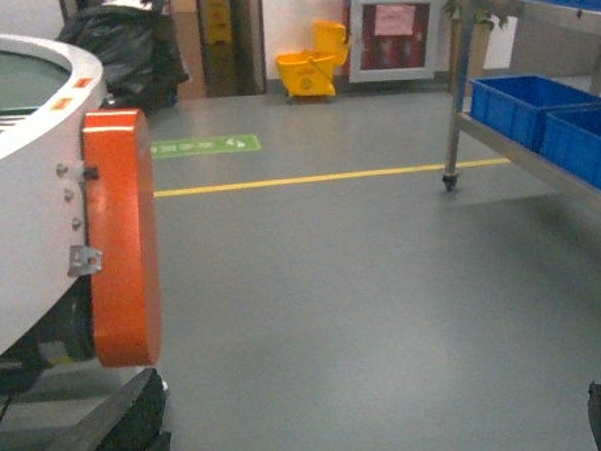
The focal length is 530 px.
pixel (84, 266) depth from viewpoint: 87.3 centimeters.
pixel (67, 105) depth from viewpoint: 91.0 centimeters.
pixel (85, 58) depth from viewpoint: 125.9 centimeters.
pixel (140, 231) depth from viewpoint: 91.0 centimeters.
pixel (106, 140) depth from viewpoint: 89.4 centimeters.
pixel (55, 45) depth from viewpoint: 143.9 centimeters.
